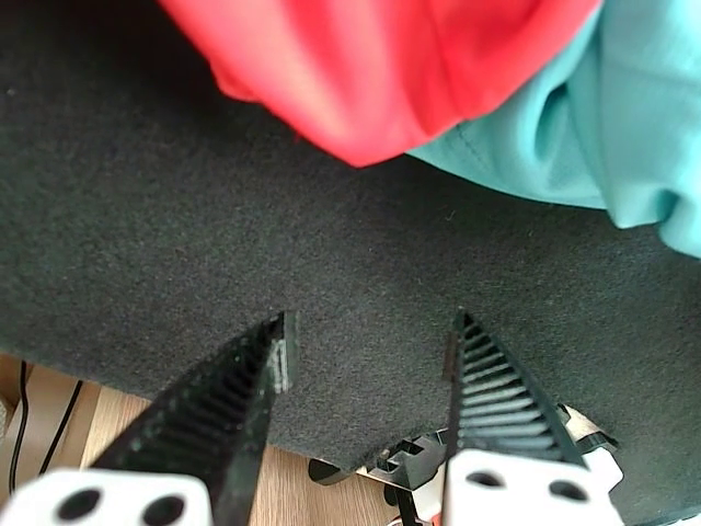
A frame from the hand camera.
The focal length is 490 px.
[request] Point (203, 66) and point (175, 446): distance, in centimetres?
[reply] about 11.2 cm
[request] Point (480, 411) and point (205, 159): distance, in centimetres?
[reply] about 12.0 cm
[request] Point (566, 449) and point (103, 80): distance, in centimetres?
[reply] about 15.4 cm
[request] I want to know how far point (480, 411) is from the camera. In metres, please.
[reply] about 0.094 m
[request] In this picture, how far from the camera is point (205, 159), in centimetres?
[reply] about 16.6 cm
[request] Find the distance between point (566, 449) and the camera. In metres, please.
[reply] about 0.086 m
